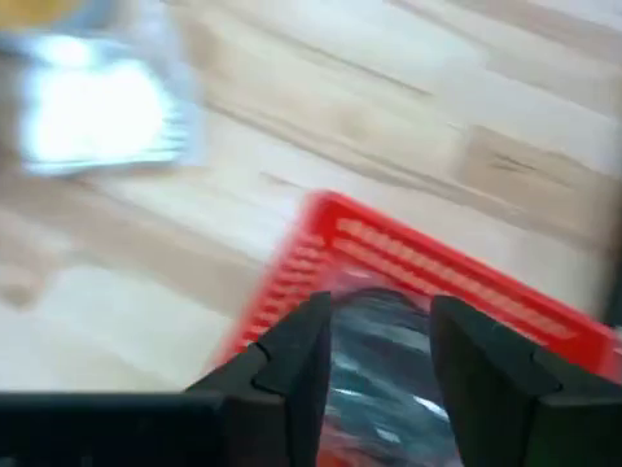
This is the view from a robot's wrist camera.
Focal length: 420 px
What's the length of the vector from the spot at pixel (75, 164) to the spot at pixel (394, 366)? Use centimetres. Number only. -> 21.5
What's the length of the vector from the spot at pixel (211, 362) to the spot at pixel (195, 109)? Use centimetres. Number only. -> 16.0
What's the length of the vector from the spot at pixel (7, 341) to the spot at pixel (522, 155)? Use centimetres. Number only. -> 32.4
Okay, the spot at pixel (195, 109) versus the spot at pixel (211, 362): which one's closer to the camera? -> spot at pixel (211, 362)
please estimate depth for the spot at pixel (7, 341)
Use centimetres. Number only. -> 24.2
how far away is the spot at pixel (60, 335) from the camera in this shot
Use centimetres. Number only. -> 24.2
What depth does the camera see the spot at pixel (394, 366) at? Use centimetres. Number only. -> 21.6
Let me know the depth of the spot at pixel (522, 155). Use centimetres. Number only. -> 26.1
